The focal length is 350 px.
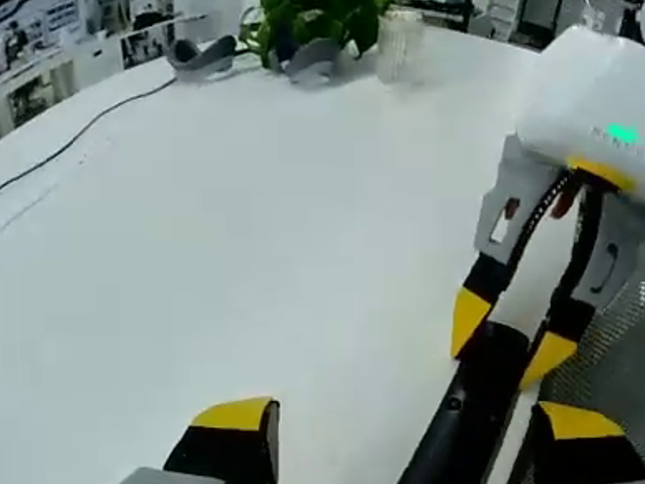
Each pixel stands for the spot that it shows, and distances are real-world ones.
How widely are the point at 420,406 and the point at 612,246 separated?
137 millimetres

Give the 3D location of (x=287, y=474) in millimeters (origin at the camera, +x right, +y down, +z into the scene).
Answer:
(-26, 119, 154)

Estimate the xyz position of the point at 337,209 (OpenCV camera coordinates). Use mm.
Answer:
(13, -29, 315)

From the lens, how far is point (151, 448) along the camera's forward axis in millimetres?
162

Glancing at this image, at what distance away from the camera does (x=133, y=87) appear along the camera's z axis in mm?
694

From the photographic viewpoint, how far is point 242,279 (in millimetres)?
258

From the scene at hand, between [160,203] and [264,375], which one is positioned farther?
[160,203]

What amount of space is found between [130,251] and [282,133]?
24.3 cm

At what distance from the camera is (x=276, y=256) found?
27.4 cm

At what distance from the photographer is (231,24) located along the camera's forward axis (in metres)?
2.423

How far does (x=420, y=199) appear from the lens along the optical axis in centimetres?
32.4

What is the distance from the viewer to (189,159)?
398mm

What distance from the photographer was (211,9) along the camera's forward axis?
2431 millimetres

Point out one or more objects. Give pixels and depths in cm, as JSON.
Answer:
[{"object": "white table", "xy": [160, 285], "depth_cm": 25.4}, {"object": "potted plant", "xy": [325, 0], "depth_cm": 56.4}]

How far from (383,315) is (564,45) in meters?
0.190

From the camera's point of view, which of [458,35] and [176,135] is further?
[458,35]

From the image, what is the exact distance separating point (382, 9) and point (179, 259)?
644 mm

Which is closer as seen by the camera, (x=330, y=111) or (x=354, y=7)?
(x=330, y=111)
